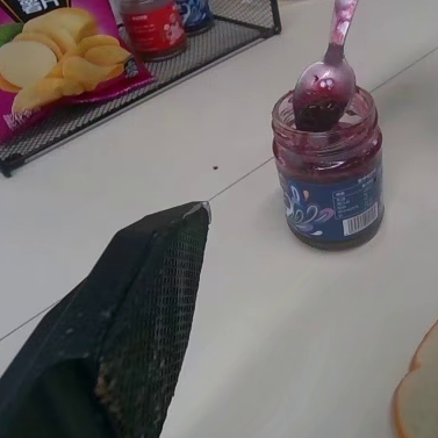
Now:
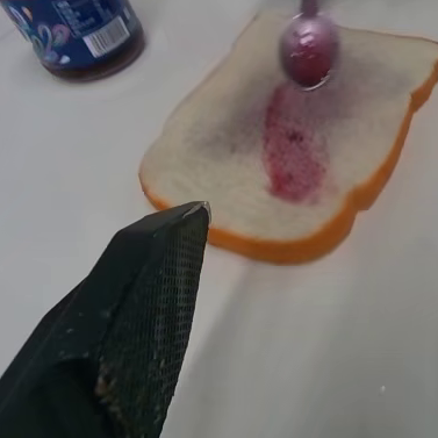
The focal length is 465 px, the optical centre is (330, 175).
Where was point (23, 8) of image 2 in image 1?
[305, 191]
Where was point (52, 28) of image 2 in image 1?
[321, 209]
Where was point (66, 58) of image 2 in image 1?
[319, 232]
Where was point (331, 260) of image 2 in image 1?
out of view
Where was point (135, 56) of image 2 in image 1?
[374, 232]
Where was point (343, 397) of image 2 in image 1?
out of view
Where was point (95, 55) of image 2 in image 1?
[346, 234]
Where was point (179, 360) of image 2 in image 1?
on the gripper
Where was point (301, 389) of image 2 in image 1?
out of view
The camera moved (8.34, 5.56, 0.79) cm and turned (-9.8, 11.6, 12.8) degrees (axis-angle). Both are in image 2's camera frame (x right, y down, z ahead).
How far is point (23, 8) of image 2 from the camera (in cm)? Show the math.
In image 1: (305, 191)
Lens distortion: too large to triangulate
Depth: about 21.5 cm
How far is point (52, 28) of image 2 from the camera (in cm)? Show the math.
In image 1: (321, 209)
Lens distortion: small
Without the rotation = (321, 209) rotated by (9.8, -11.6, -12.8) degrees = (225, 141)
Disparity in x = 225 - 52 = 173 px
Pixels from centre = 225 - 330 = -105 px
Depth = (focal length * move right - pixels from centre * move ahead) / disparity = (465 * 8.34 - (-105) * 0.79) / 173 = (3878.1 - (-82.95)) / 173 = 3961.05 / 173 = 22.9 cm
